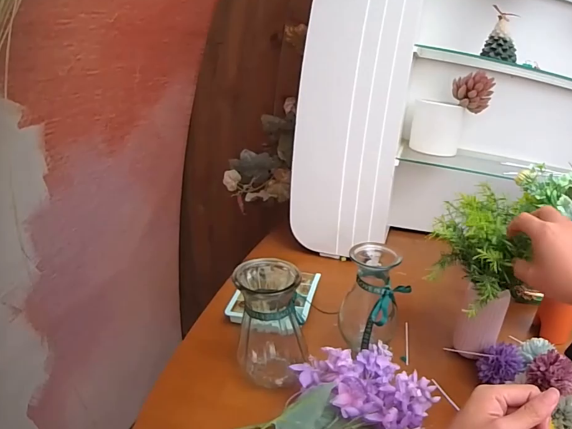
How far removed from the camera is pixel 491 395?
24.8 cm

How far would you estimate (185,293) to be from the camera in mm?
1198

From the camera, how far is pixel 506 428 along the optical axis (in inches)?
8.48

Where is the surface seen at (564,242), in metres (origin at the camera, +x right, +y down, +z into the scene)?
(0.257, 0.028, 0.289)

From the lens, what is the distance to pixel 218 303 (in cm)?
58.2

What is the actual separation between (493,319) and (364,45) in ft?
1.557

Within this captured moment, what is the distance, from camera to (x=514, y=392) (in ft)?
0.797

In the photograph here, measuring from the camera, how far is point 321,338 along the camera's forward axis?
1.854 feet

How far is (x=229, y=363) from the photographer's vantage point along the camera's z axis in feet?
1.504

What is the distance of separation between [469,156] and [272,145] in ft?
1.426

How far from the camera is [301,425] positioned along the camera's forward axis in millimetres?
339

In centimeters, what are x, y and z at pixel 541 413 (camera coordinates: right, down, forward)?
(17.9, 15.8, 21.4)

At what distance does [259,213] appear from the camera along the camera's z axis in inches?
39.97

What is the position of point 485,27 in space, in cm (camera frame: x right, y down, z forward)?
(38.4, -40.2, 65.0)
